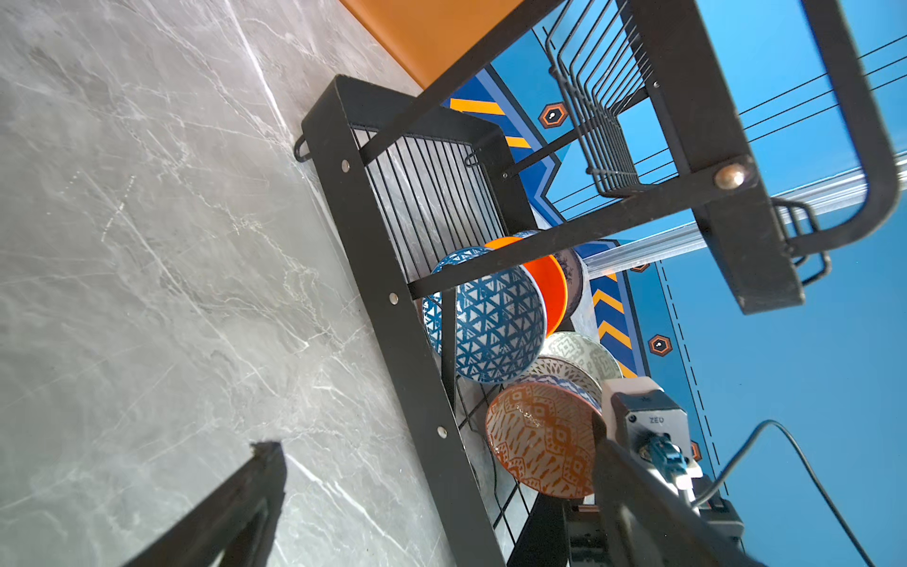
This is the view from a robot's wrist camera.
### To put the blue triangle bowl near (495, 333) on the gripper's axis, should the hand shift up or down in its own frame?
down

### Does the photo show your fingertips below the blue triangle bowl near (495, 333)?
yes

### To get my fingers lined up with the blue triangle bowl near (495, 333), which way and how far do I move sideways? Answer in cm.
5.1 right

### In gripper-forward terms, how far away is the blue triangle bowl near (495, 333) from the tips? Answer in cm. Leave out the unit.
17.3

